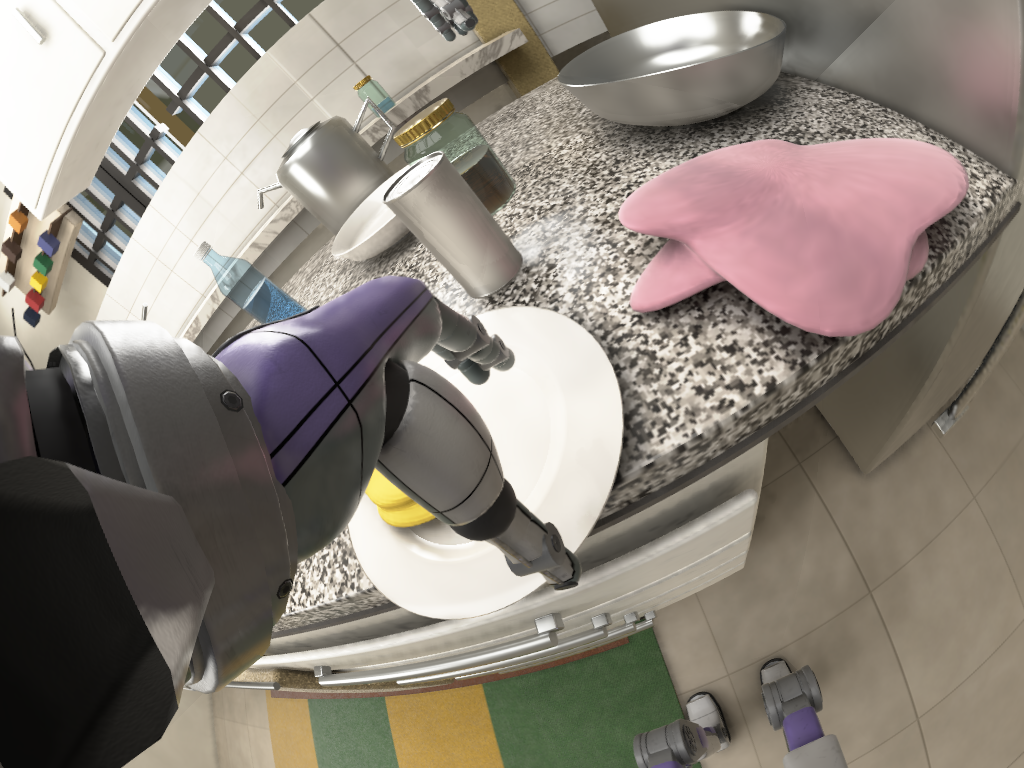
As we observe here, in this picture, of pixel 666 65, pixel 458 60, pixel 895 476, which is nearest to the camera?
pixel 666 65

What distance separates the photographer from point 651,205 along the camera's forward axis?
0.849 ft

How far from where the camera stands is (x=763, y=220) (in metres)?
0.210

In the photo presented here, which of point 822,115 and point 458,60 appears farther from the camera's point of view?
point 458,60

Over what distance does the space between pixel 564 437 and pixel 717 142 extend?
1.213ft

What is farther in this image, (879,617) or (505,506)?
(879,617)

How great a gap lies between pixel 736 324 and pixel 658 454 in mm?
105

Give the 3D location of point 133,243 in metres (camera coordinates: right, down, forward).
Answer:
(-1.519, -0.564, 0.989)

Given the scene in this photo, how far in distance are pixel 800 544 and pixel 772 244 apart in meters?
0.952

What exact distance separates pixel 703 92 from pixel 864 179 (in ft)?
0.662

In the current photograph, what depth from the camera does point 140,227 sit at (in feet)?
3.162

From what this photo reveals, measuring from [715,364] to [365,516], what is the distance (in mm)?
295

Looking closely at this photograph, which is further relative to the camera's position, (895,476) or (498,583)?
(895,476)

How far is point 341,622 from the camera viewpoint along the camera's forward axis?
1.110 feet

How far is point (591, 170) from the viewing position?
429 mm

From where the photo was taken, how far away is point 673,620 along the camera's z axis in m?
0.849

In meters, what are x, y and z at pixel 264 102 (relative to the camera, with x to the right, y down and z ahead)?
(-0.802, -0.913, 0.870)

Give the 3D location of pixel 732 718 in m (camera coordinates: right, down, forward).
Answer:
(0.546, 0.829, 0.617)

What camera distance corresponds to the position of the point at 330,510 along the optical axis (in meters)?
0.063

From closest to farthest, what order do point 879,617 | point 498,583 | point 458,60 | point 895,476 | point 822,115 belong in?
point 498,583
point 822,115
point 879,617
point 895,476
point 458,60

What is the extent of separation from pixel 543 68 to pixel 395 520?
4.428 ft

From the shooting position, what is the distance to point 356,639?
1.474 ft

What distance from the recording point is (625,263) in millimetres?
318
